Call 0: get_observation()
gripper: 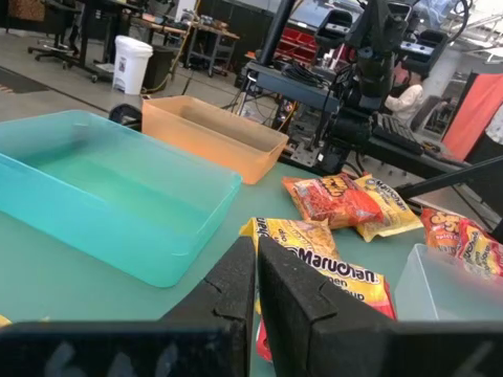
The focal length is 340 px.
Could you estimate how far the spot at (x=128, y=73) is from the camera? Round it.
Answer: It's 395 cm away.
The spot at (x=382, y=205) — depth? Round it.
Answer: That's 59 cm.
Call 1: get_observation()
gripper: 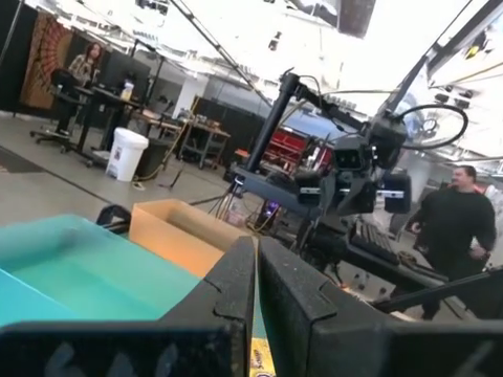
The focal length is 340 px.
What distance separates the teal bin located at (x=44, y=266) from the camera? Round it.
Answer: Around 43 cm.
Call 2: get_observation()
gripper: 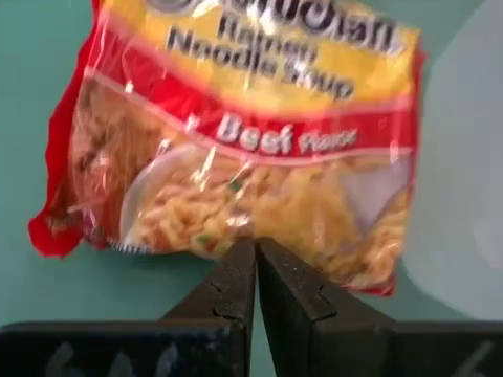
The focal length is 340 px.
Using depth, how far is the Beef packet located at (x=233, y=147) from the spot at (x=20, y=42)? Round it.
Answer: approx 11 cm
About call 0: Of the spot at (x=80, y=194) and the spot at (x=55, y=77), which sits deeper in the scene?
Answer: The more distant is the spot at (x=55, y=77).
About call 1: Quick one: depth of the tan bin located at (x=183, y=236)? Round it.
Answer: Its depth is about 60 cm.
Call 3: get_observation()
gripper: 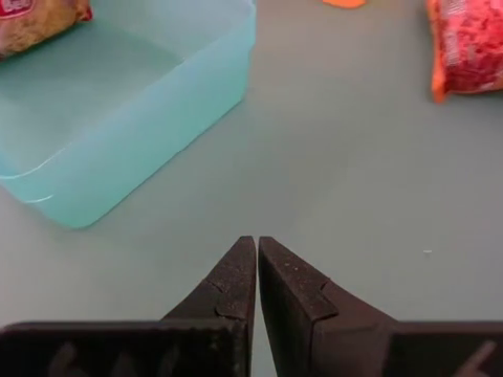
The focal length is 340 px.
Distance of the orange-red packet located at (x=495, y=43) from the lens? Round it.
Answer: About 25 cm from the camera.
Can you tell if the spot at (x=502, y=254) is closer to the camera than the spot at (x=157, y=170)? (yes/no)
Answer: Yes
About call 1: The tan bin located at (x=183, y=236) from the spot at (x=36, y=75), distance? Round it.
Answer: Estimated: 571 cm.
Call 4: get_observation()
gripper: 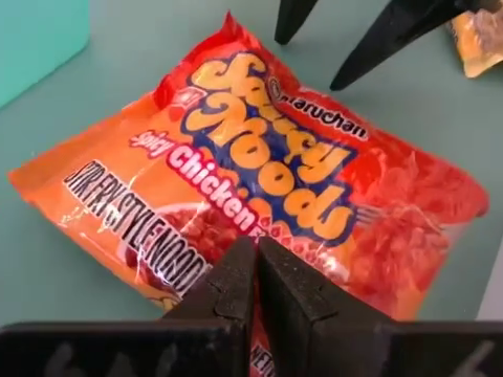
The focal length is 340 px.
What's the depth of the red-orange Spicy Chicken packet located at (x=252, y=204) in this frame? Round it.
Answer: Maybe 11 cm.
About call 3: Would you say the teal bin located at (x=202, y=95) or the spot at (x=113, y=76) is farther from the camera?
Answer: The spot at (x=113, y=76), by depth.
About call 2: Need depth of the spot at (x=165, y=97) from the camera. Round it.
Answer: It's roughly 10 cm from the lens.
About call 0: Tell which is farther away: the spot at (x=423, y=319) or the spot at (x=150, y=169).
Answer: Looks like the spot at (x=150, y=169).
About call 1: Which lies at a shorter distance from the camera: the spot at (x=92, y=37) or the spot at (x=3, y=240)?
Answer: Should be the spot at (x=3, y=240).
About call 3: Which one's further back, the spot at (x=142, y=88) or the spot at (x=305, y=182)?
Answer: The spot at (x=142, y=88), it's more distant.
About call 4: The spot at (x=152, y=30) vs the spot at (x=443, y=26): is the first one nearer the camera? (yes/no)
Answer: Yes
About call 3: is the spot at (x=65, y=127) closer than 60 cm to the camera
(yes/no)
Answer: Yes
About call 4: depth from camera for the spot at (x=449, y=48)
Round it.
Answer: Somewhere near 25 cm.
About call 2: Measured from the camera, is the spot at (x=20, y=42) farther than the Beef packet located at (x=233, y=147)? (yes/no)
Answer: Yes
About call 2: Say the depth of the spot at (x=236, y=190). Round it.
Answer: Estimated at 10 cm.
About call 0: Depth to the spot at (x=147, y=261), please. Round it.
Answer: 28 cm, roughly.
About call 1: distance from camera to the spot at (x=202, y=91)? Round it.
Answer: 525 cm or so.
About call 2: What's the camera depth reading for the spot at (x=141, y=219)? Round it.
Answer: Roughly 10 cm.
